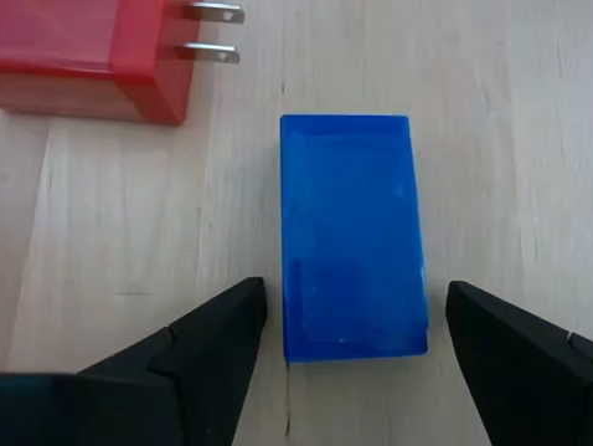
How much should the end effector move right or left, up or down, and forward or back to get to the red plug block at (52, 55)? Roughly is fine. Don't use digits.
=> Left by three inches; up by two inches; forward by zero inches
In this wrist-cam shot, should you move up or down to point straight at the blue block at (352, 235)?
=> Up
